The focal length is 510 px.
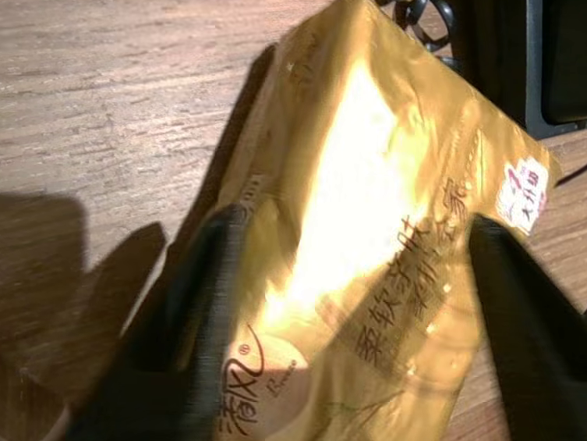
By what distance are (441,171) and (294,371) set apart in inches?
2.80

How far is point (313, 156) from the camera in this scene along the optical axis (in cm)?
13.2

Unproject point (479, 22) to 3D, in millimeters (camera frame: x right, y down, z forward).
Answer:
(76, -81, 205)

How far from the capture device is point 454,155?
0.15 m

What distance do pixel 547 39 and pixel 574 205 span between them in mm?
97

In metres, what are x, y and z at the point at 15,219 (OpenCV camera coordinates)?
(-0.088, 0.000, 0.163)

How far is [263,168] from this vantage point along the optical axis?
0.455 feet

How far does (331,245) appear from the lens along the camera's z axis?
13.4 centimetres

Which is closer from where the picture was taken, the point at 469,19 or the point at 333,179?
the point at 333,179

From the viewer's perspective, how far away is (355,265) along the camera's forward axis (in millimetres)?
136

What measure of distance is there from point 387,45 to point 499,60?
8.4 cm

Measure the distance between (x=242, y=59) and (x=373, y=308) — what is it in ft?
0.34

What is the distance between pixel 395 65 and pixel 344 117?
0.02 m

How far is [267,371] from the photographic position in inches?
5.00

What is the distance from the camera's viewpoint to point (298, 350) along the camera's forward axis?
12.9 cm

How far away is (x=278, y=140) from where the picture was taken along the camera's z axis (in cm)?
13.9

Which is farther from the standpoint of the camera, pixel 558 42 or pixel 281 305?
pixel 558 42

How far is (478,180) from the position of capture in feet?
0.51

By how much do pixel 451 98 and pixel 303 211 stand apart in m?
0.06

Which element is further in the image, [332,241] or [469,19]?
[469,19]

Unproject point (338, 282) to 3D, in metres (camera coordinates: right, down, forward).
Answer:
(0.012, 0.016, 0.134)
